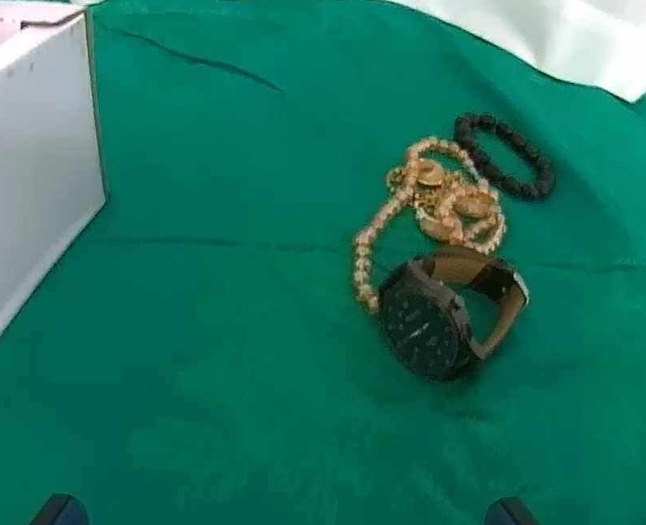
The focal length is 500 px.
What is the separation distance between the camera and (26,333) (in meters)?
0.175

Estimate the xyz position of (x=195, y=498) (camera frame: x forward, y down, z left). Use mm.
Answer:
(150, 79, 43)

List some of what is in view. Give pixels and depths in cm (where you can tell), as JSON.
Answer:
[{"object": "black watch", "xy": [437, 322], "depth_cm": 18.7}, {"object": "black bead bracelet", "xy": [505, 155]}, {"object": "gold bead necklace", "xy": [437, 208]}]

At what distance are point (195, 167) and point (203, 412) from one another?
13.7 cm

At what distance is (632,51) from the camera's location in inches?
16.88

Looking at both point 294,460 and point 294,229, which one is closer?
point 294,460

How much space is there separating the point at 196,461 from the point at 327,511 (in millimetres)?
50

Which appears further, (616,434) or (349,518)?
(616,434)

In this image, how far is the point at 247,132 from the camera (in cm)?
28.1

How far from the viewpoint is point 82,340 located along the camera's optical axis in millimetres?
179

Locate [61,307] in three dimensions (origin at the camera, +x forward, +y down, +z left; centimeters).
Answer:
(18.7, 1.5, 10.9)

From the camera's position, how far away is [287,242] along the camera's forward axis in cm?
23.3

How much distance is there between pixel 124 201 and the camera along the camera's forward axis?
0.231 m

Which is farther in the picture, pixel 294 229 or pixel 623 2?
pixel 623 2

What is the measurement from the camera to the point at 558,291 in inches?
10.08

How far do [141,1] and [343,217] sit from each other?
0.989 feet

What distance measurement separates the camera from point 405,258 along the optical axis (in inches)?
9.59
